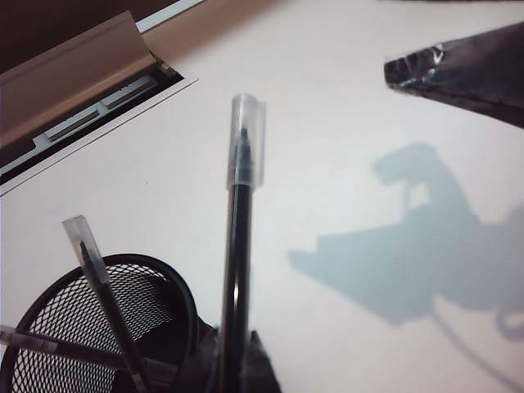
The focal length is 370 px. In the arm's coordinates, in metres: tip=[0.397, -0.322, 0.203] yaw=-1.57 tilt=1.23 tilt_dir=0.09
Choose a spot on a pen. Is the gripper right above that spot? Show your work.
Pen: at (239, 246)
Spot straight below the gripper: (235, 350)
Offset right in the image ~ 0.001 m
Offset up in the image ~ 0.028 m
Image right, in the arm's axes = (cos(yaw), sin(yaw)) = (cos(-1.57), sin(-1.57)) = (0.001, -1.000)
Image up, in the arm's axes = (-sin(yaw), cos(yaw)) = (1.000, 0.001)
Move = offset right * image right + offset up * image up = 0.001 * (0.001, -1.000) + 0.028 * (1.000, 0.001) = (0.028, -0.001) m
New position = tip + move = (0.397, -0.322) + (0.028, -0.001) = (0.425, -0.323) m
Distance to move = sqrt(0.028**2 + (-0.001)**2) = 0.028 m
Lined up (within 0.02 m)? 0.028 >= 0.02, so no
